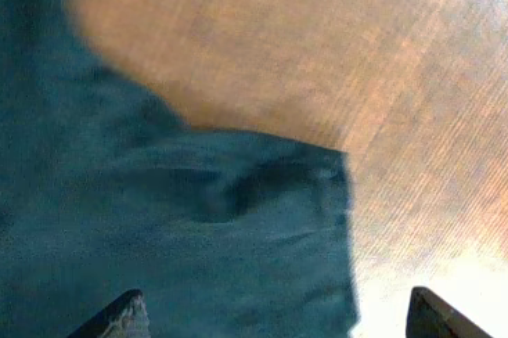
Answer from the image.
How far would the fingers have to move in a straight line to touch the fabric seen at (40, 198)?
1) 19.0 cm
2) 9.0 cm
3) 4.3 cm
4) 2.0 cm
2

